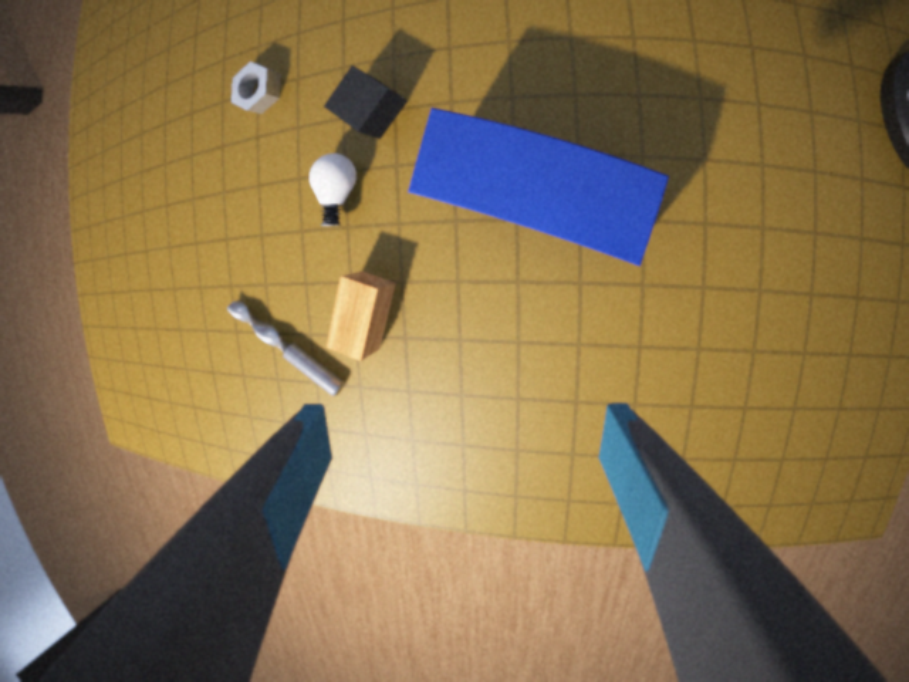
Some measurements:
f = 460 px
is the block at pixel (360, 314) on the gripper's right side No.
In tool terms, how much left/right and up/down until the tool tip points at the bulb at pixel (333, 185)? 7.9 cm left, 5.3 cm up.
The gripper needs to line up with the block at pixel (539, 182); what side-to-side move does that take? 3.2 cm right.
Estimate how far the drill bit at pixel (290, 350) sits to the left or right of the gripper tips. 12.3 cm left.
What's the vertical misalignment between the gripper heading and the nut at pixel (247, 87), seen in the wrist cam? 13.2 cm up.
